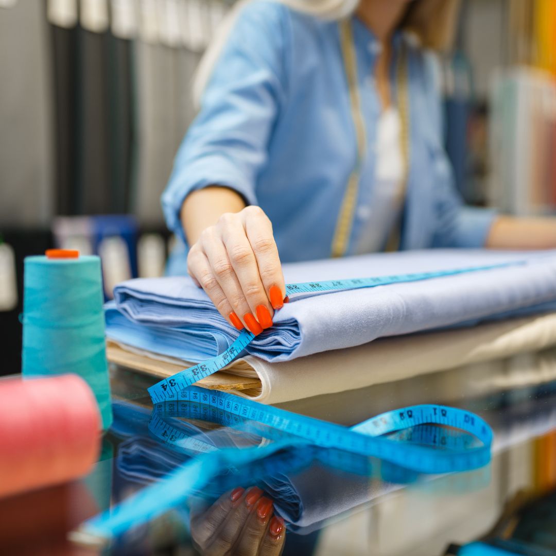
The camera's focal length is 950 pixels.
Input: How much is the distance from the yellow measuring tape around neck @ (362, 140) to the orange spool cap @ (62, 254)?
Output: approx. 66.0 cm
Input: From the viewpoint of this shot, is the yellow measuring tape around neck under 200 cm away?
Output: yes
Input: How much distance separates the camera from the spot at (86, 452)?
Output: approx. 56.7 cm
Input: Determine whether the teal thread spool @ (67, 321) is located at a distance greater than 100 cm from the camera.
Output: no
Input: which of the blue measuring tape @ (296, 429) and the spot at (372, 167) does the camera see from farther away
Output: the spot at (372, 167)
